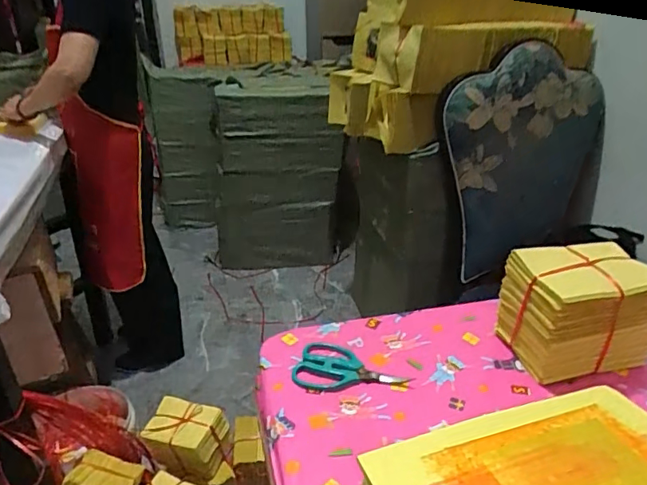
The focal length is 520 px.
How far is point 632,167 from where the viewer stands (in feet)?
4.53

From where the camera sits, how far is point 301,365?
678 millimetres

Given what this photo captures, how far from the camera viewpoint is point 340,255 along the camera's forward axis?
234.8 cm

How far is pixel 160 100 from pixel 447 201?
185.7 centimetres

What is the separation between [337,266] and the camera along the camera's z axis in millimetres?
2328

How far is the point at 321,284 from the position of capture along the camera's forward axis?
215.6cm

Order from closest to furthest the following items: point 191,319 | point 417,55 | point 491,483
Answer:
point 491,483 < point 417,55 < point 191,319

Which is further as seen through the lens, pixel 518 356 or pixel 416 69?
pixel 416 69

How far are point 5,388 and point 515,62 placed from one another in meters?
1.21

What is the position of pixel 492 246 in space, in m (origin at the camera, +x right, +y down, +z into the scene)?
(0.457, 0.010, 1.395)

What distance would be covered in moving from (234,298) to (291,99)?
33.17 inches

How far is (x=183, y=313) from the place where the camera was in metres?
1.97

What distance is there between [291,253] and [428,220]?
115.1cm

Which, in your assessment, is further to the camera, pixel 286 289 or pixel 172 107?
pixel 172 107

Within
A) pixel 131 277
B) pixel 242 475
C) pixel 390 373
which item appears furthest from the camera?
pixel 131 277

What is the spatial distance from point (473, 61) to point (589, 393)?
99.4cm

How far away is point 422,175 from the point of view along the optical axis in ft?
4.35

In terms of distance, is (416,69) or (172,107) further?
(172,107)

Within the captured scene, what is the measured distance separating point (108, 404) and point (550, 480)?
3.986 ft

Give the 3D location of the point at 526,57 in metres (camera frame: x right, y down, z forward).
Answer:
(0.453, -0.413, 1.150)

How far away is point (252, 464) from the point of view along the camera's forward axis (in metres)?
1.31

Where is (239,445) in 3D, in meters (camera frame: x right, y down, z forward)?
(-0.219, 0.531, 1.357)

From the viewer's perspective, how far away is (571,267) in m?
0.64
